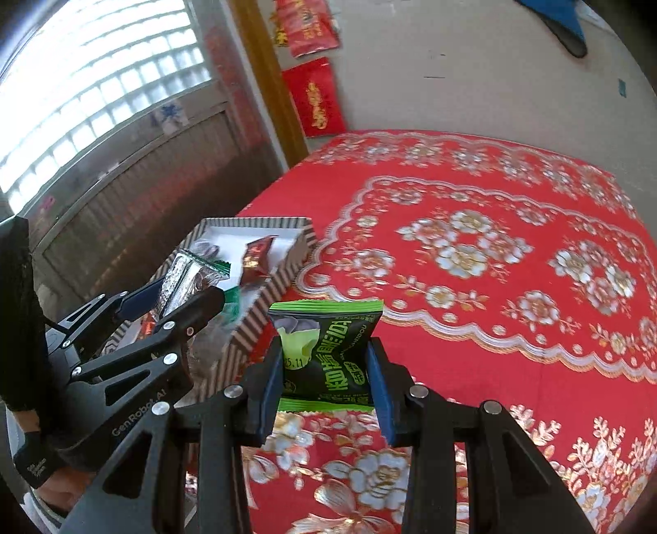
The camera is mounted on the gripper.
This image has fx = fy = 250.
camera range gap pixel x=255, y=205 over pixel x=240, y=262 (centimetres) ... 12
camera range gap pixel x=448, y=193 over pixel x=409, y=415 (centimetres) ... 28
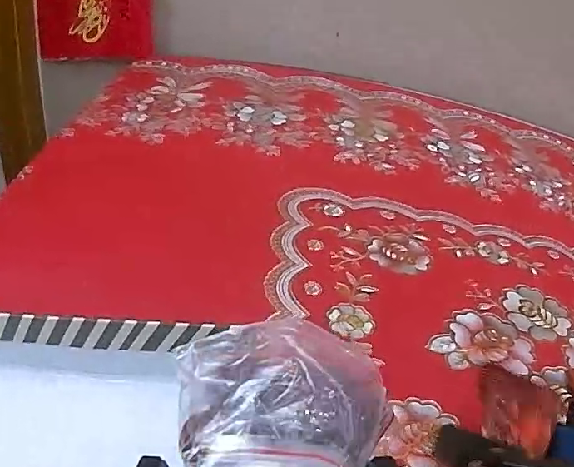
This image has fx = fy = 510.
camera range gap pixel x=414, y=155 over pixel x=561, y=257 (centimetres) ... 9
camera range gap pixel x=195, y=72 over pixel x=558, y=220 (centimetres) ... 15
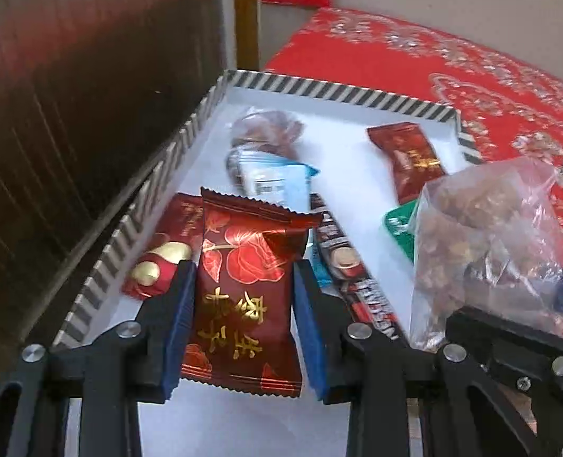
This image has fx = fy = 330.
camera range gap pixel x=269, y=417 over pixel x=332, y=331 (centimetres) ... 5
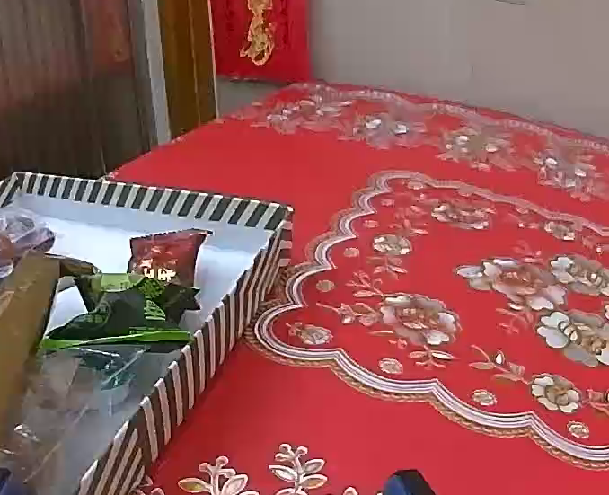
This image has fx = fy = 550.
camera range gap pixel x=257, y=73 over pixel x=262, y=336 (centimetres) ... 56
